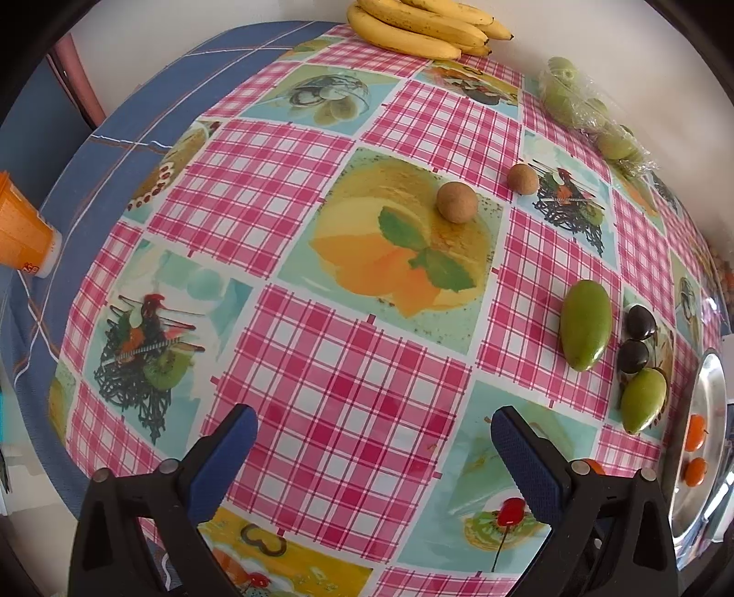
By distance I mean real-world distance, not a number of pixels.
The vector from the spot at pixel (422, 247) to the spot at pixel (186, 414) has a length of 169 millimetres.
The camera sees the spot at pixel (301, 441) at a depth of 131 millimetres.
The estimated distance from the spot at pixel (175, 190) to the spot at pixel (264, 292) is 128 millimetres.
